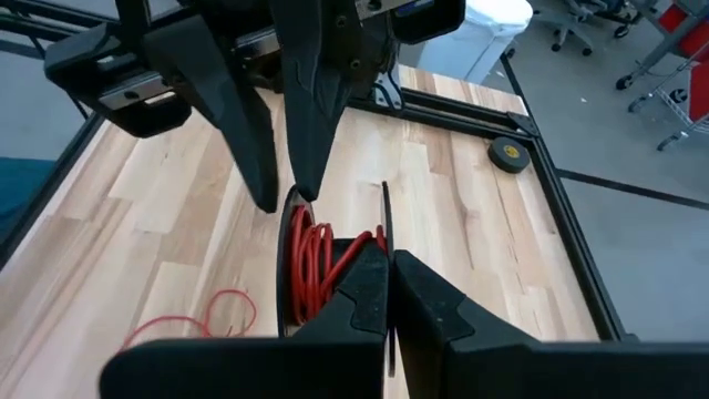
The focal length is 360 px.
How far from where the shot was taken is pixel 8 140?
1.254 m

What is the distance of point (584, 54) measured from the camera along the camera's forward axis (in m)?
3.143

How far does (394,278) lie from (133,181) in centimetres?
46.9

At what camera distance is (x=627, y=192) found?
208.1 cm

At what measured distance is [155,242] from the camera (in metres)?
0.415

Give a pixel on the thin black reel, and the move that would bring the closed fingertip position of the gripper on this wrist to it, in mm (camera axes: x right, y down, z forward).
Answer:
[290, 261], offset (-31, 0, 1)

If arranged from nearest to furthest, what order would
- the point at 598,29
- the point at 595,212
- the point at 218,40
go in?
the point at 218,40
the point at 595,212
the point at 598,29

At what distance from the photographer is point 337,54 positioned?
0.504 ft

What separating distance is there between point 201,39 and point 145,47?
24 millimetres

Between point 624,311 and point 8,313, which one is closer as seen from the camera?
point 8,313

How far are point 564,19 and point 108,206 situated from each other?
377.8 cm

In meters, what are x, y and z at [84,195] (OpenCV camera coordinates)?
(-0.325, -0.006, 0.425)

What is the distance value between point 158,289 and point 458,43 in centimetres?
165.2

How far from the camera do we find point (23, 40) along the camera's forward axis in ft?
5.073

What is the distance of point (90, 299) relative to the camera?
0.362 m

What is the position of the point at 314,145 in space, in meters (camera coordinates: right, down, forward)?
(-0.015, -0.019, 0.125)

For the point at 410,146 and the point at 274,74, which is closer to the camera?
the point at 274,74

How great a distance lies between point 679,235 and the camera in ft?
6.448
